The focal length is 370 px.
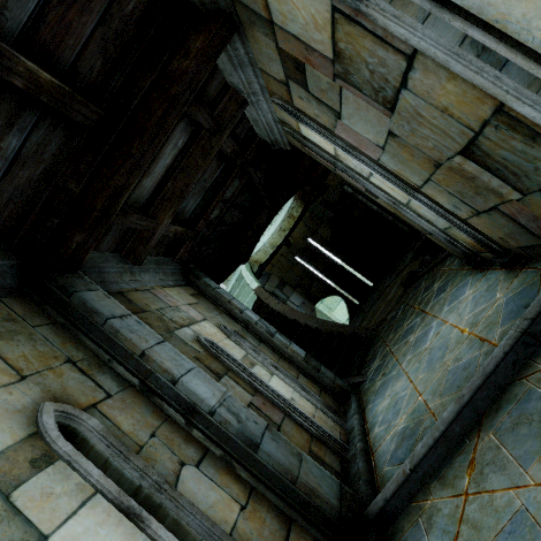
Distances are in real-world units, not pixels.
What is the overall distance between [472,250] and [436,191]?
1598mm

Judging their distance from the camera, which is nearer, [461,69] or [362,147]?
[461,69]

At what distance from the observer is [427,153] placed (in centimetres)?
343

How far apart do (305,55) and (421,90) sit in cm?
122

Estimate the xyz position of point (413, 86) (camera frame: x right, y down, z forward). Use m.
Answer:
(1.03, -1.31, 2.63)

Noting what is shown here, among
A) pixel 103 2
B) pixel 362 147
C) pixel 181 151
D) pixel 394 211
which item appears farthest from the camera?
pixel 394 211

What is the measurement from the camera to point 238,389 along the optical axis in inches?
176

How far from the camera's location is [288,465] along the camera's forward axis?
3265mm

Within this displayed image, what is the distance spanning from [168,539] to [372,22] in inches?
131

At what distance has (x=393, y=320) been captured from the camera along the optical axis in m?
8.29

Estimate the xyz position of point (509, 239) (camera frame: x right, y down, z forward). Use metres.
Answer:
(2.62, -0.33, 3.97)

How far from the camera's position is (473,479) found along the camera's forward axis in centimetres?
261

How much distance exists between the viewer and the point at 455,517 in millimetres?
2519

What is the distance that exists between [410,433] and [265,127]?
5.02 metres

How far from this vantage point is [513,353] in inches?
119

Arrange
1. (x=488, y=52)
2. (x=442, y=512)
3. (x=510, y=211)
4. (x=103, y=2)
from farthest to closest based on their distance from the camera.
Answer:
(x=510, y=211) > (x=103, y=2) > (x=442, y=512) > (x=488, y=52)

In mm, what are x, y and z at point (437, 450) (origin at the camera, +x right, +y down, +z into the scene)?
(1447, 1551, 3110)

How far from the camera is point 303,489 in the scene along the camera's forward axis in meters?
3.19

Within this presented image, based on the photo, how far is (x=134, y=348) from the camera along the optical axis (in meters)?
3.48

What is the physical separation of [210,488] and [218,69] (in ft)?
15.1

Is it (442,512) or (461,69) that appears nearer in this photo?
(461,69)

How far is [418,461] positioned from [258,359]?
9.83ft

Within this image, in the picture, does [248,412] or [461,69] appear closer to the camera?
[461,69]
